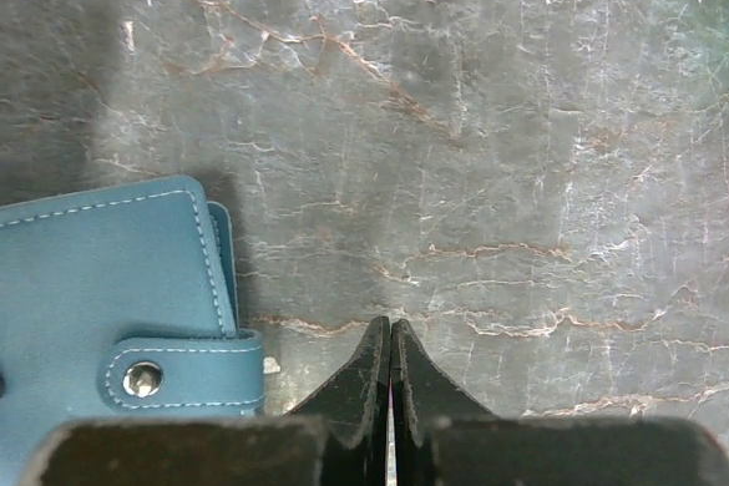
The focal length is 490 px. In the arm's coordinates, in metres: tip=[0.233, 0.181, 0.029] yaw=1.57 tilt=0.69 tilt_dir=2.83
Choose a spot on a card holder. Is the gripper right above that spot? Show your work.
Card holder: pixel (120, 324)
Going straight down, the gripper lands at: (375, 312)
Error right in the picture: about -0.074 m
Error up in the picture: about 0.009 m, after correcting for the viewing angle (in raw pixels, the point is below the landing spot)
Picture right, in the arm's axes = (cos(yaw), sin(yaw)) = (cos(1.57), sin(1.57)) = (0.001, 1.000)
Picture up, in the arm's axes = (-sin(yaw), cos(yaw)) = (-1.000, 0.001)
Move = error right * picture right + error up * picture up = -0.074 * (0.001, 1.000) + 0.009 * (-1.000, 0.001) = (-0.009, -0.074) m
Goal = tip + move = (0.233, 0.181) + (-0.009, -0.074) = (0.224, 0.107) m
Length of the move = sqrt((-0.009)^2 + (-0.074)^2) = 0.075 m
Lined up (within 0.02 m)? 0.075 >= 0.02, so no
